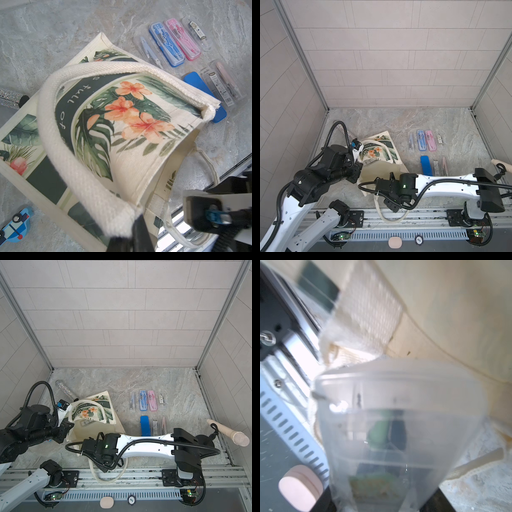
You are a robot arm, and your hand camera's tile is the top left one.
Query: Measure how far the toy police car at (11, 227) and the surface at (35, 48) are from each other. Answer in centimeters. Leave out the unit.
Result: 40.9
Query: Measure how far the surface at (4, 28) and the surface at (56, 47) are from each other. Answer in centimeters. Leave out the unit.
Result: 15.0
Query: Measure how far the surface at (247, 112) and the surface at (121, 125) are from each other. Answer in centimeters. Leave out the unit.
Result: 47.6
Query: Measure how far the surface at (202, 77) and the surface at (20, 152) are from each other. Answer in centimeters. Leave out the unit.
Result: 48.6
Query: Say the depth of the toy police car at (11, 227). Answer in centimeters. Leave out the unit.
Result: 27.2
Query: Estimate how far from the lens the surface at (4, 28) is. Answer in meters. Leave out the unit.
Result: 0.421
